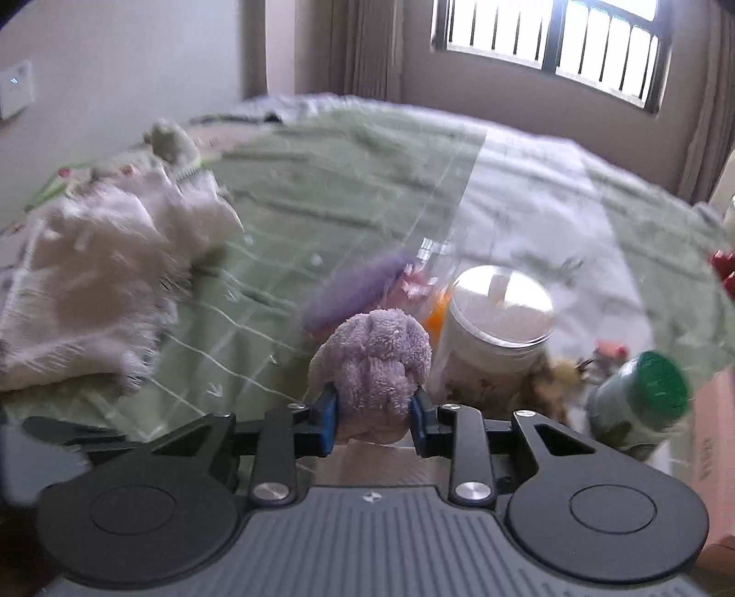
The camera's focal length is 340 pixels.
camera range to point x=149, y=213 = 29.6 centimetres
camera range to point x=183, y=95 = 102.3 centimetres
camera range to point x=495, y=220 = 48.3 centimetres
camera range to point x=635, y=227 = 53.5 centimetres
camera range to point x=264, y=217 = 44.6 centimetres
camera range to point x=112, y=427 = 21.2 centimetres
